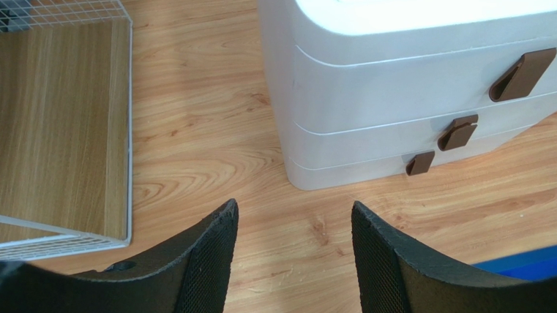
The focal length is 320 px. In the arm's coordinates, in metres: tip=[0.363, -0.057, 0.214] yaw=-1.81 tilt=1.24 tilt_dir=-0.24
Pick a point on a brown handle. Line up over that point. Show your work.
Brown handle: at (513, 87)
Where the gripper would land: (292, 253)
Error right in the image: about 0.131 m
Error up in the image: about 0.079 m
Image right, in the arm's axes = (cos(yaw), sin(yaw)) = (cos(-1.81), sin(-1.81)) = (-0.237, -0.972)
Image up, in the arm's axes = (-sin(yaw), cos(yaw)) = (0.972, -0.237)
Move = error right * image right + error up * image up = 0.131 * (-0.237, -0.972) + 0.079 * (0.972, -0.237) = (0.046, -0.146) m
New position = tip + move = (0.363, -0.057) + (0.046, -0.146) = (0.409, -0.203) m
Length of the move = sqrt(0.046^2 + (-0.146)^2) = 0.153 m
Lined up before moving (within 0.02 m)? 0.153 >= 0.02, so no
